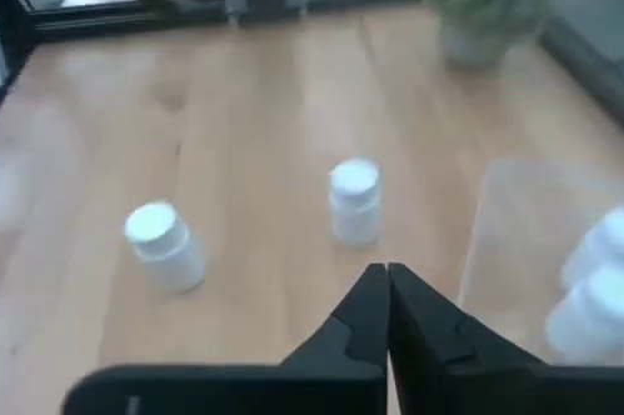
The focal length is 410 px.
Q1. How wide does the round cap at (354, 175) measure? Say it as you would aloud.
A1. four centimetres

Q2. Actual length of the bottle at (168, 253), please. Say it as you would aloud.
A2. seven centimetres

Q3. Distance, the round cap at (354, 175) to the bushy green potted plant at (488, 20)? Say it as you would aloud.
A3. twenty-seven centimetres

